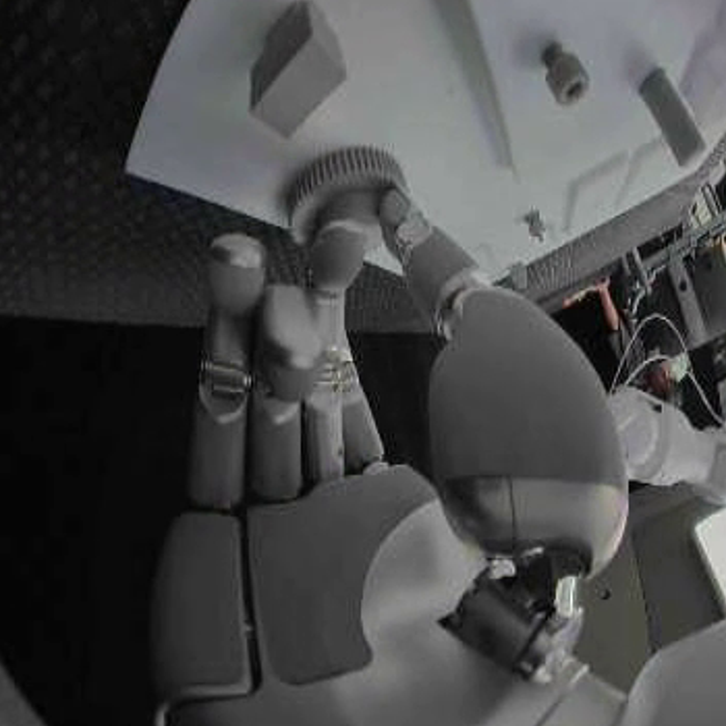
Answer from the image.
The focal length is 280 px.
> I'm trying to figure out if the point at (382, 34) or the point at (536, 198) is closer to the camera. Which? Answer in a sentence.
The nearer one is the point at (382, 34).
> Depth estimate for the point at (181, 175), please. In cm, please. Tell me briefly.
About 8.6 centimeters from the camera.
> Is it the point at (312, 102) or the point at (202, 129) that's closer to the camera? Tell me briefly.
The point at (312, 102).
> How far is the point at (202, 156) from where the picture was taken? In cm, please. Tell me briefly.
Close to 8.2 centimeters.
> Along the viewing direction, how far away is the point at (583, 260)? In cm, please. Answer in a sentence.
The point at (583, 260) sits about 40.7 centimeters away.
